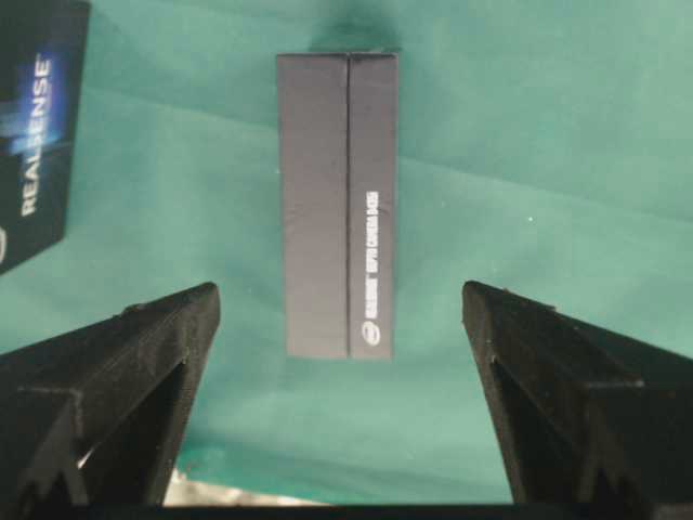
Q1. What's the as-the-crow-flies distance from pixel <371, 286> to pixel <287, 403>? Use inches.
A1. 6.1

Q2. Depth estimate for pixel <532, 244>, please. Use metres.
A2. 0.407

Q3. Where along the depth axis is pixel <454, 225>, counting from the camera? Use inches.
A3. 16.0

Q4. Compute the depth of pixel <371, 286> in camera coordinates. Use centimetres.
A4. 32.7

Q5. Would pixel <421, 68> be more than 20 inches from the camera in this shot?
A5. No

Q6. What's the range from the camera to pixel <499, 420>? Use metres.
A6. 0.139

